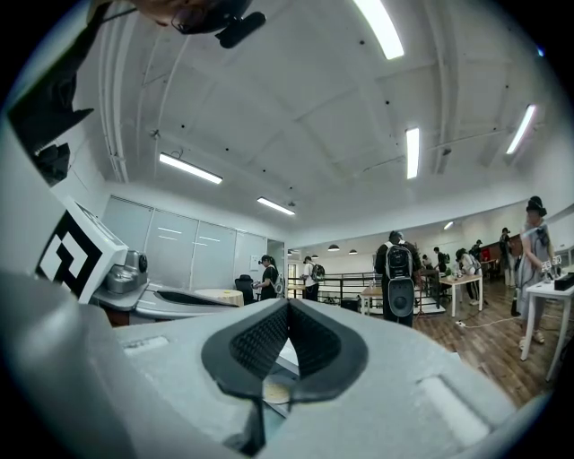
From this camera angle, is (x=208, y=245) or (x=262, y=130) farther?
(x=208, y=245)

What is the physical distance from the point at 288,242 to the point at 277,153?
10.255 feet

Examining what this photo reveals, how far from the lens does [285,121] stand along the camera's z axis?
2.010 m

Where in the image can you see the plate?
(276, 391)

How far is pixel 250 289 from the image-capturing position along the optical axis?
10.381ft

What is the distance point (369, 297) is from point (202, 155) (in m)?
4.575

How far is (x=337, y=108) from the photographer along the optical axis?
5.622 ft

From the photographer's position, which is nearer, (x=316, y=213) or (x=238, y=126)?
(x=238, y=126)

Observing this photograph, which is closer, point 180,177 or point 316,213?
point 180,177

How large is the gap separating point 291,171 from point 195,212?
8.447 feet

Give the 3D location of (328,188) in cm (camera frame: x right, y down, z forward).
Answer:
(116.4, -123.8, 384.5)

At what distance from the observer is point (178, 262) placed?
2.378m

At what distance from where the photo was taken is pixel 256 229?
4047mm

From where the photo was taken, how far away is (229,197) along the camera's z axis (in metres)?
3.566

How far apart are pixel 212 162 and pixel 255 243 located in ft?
8.027

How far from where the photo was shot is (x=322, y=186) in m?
3.733

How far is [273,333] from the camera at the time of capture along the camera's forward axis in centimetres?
8.3

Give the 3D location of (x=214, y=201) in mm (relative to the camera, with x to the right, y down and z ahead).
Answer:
(-1966, -763, 3253)
